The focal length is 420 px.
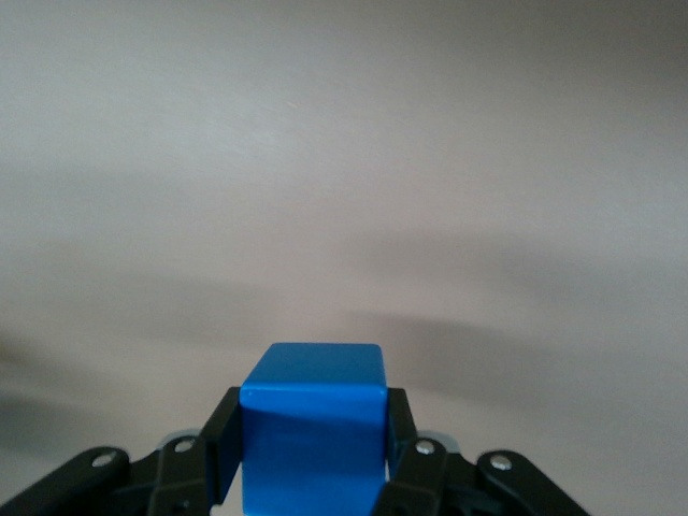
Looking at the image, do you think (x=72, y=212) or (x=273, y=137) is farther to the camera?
(x=72, y=212)

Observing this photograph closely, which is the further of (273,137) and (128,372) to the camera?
(128,372)

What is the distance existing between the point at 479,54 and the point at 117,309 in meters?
0.329

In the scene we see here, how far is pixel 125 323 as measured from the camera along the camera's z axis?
1.093 feet

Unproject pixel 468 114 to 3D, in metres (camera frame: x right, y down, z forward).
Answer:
(0.082, -0.099, 0.281)

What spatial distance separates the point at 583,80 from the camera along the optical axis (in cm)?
27.1

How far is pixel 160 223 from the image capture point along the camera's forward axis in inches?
12.42

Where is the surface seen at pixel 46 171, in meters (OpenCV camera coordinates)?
(-0.231, -0.068, 0.317)

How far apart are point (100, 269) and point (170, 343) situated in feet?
0.264

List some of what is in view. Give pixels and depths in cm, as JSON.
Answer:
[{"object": "blue block", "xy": [313, 434], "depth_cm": 13.8}]

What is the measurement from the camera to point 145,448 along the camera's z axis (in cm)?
35.1

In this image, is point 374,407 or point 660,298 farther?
point 660,298

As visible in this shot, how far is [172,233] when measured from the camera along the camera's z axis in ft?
1.037

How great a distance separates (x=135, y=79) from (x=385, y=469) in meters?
0.305

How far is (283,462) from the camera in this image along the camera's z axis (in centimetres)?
13.9

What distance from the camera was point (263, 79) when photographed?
0.290m

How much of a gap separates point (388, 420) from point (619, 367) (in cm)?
24.9

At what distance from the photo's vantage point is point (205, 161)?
0.304 metres
